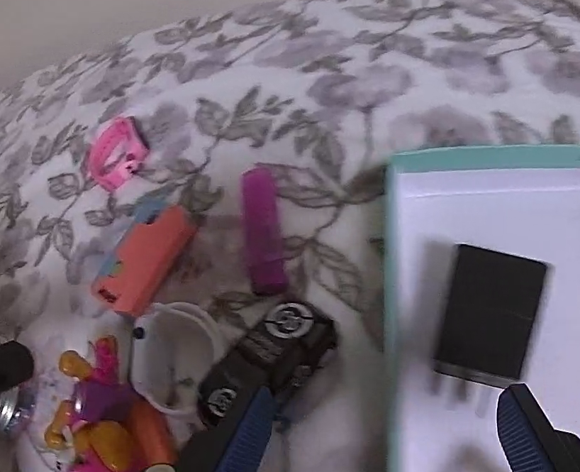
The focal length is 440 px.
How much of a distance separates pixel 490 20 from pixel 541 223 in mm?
205

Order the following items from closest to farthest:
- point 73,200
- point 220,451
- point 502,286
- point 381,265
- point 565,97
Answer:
point 220,451 < point 502,286 < point 381,265 < point 565,97 < point 73,200

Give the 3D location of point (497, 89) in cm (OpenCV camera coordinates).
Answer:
(13.3, -10.1, 25.6)

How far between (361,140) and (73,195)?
231 millimetres

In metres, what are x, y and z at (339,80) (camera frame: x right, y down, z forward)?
(0.032, -0.111, 0.298)

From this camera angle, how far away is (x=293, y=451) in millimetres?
178

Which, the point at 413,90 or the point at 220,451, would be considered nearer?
the point at 220,451

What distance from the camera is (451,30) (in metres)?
0.304

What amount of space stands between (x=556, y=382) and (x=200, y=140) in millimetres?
268

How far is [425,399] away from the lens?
0.557ft

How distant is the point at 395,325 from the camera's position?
0.169 meters

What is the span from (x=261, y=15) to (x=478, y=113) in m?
0.244

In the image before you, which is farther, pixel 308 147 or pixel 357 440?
pixel 308 147

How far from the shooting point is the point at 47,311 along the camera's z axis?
10.57 inches

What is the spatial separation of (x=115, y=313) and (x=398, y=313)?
169 millimetres

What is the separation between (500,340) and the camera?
0.488 ft

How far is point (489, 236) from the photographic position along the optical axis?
0.658ft

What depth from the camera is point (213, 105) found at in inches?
12.72

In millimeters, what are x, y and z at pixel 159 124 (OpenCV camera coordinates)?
(-107, -89, 333)

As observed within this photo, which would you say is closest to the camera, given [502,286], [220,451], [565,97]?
[220,451]

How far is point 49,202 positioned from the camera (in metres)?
0.333

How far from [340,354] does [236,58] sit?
0.885ft
